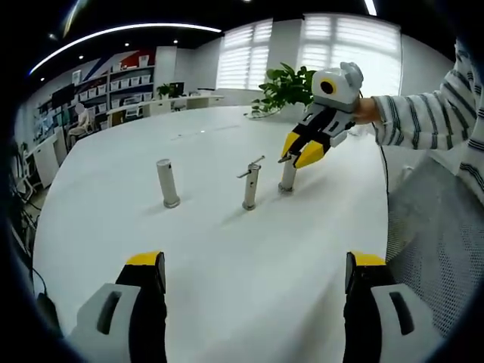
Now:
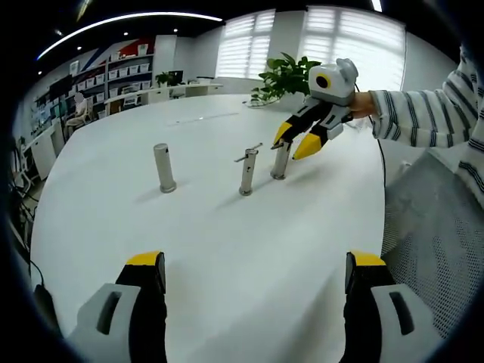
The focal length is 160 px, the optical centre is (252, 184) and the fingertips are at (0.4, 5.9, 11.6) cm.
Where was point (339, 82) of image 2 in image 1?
[345, 87]
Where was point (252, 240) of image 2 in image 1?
[257, 254]
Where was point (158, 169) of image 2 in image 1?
[161, 185]
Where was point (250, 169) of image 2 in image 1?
[253, 184]
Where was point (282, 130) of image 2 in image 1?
[290, 141]
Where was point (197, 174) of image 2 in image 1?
[200, 189]
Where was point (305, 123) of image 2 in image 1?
[311, 132]
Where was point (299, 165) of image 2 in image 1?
[303, 177]
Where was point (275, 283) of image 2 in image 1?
[278, 292]
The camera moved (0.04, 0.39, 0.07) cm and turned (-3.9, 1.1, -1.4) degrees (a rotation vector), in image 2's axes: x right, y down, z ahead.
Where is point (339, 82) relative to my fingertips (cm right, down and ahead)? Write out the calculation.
Match in image 1: (345, 87)
Lens distortion: too large to triangulate
Depth ~ 18.0 cm
Right of the camera ~ 13.3 cm
Down from the camera ~ -15.7 cm
From the fingertips = (right, down, depth) - fingertips = (13.3, -15.7, 18.0) - (0.4, 5.9, 11.6) = (12.9, -21.6, 6.4) cm
Between the fingers? no
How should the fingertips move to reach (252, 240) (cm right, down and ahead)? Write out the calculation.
Match in image 1: (257, 254)
Lens distortion: small
Corrected for the turn = (257, 254) rotated by (3.9, -1.1, 1.4) degrees = (252, 241)
Shift in y = 241 - 240 = 1 px, too small to triangulate
Depth ~ 16.3 cm
Right of the camera ~ -0.1 cm
Down from the camera ~ 6.0 cm
From the fingertips = (right, down, depth) - fingertips = (-0.1, 6.0, 16.3) - (0.4, 5.9, 11.6) = (-0.5, 0.1, 4.7) cm
Between the fingers? no
